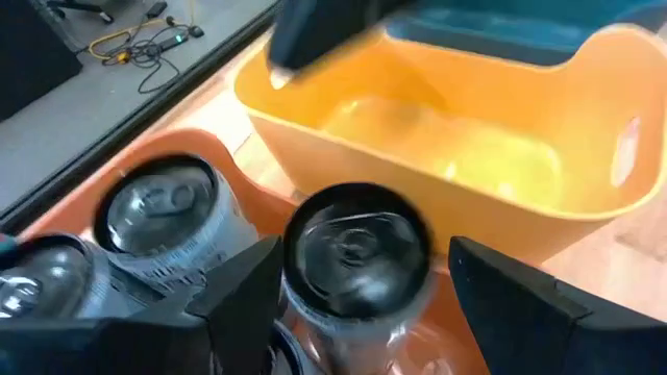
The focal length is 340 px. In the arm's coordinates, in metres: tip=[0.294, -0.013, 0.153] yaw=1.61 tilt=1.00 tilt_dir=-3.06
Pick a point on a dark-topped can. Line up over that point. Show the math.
Dark-topped can: pixel (355, 255)
Where the gripper would land: (367, 260)
Offset right in the image ≈ -0.004 m
Offset up in the image ≈ 0.002 m
Image right, in the arm's axes = (cos(yaw), sin(yaw)) = (cos(1.61), sin(1.61)) = (-0.039, 0.999)
Image up, in the arm's axes = (-sin(yaw), cos(yaw)) = (-0.999, -0.039)
Move = offset right · image right + offset up · image up = -0.004 · (-0.039, 0.999) + 0.002 · (-0.999, -0.039) = (-0.002, -0.004) m
New position = tip + move = (0.294, -0.013) + (-0.002, -0.004) = (0.292, -0.017) m
Length of the move = √((-0.002)² + (-0.004)²) = 0.004 m
Lined up to begin with (within 0.02 m)? 0.004 < 0.02, so yes
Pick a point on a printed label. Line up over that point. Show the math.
Printed label: pixel (211, 250)
Where the gripper would land: (367, 260)
Offset right in the image ≈ -0.064 m
Offset up in the image ≈ 0.015 m
Image right, in the arm's axes = (cos(yaw), sin(yaw)) = (cos(1.61), sin(1.61)) = (-0.039, 0.999)
Image up, in the arm's axes = (-sin(yaw), cos(yaw)) = (-0.999, -0.039)
Move = offset right · image right + offset up · image up = -0.064 · (-0.039, 0.999) + 0.015 · (-0.999, -0.039) = (-0.012, -0.065) m
New position = tip + move = (0.294, -0.013) + (-0.012, -0.065) = (0.282, -0.078) m
Length of the move = √((-0.012)² + (-0.065)²) = 0.066 m
Lined up to begin with (within 0.02 m)? 0.066 ≥ 0.02, so no
